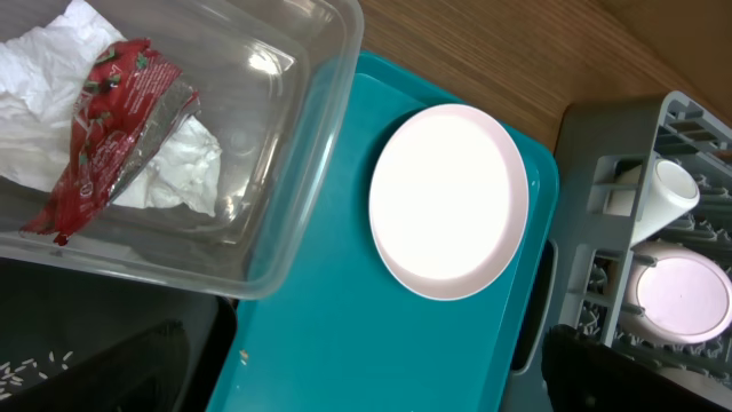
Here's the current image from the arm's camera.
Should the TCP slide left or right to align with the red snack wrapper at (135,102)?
left
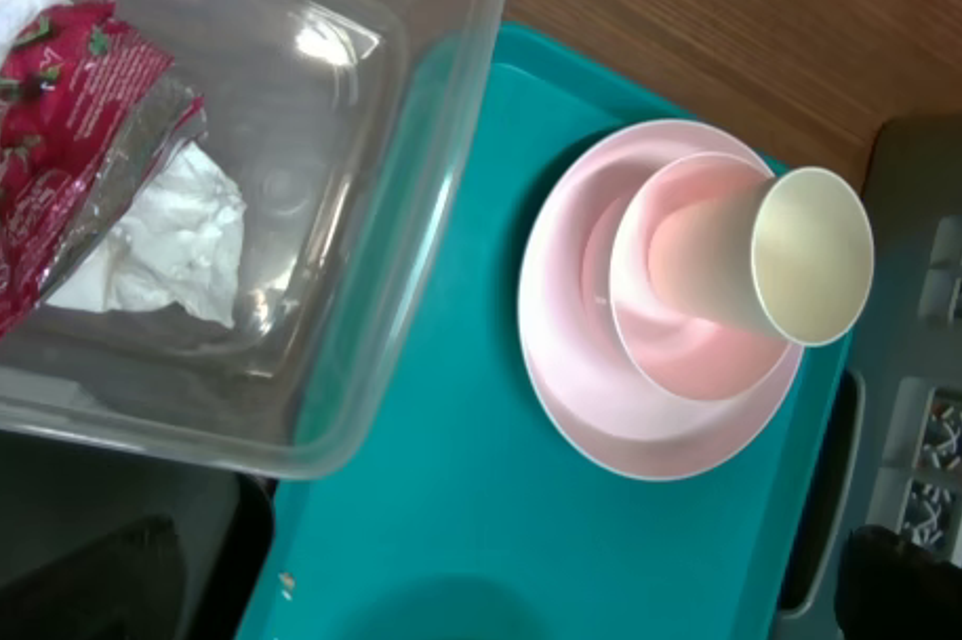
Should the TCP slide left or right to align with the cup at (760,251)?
right
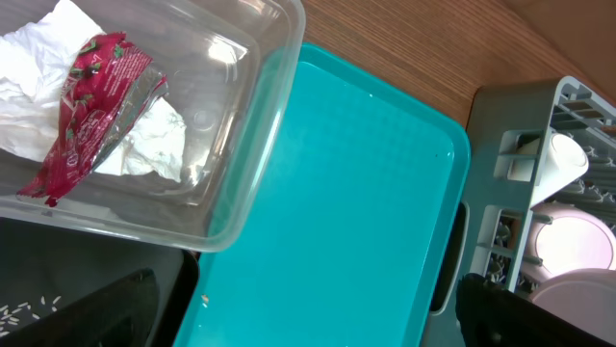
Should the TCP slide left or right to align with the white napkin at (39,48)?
left
